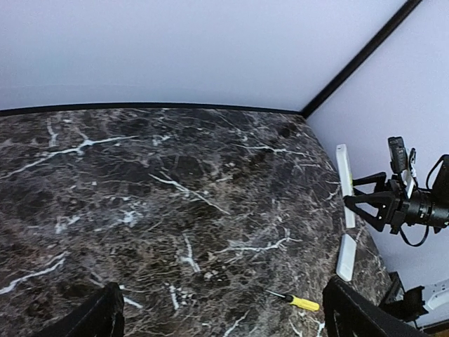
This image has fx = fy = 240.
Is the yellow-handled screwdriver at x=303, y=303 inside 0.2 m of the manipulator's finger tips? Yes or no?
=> no
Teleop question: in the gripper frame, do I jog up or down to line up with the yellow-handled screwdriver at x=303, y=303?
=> down
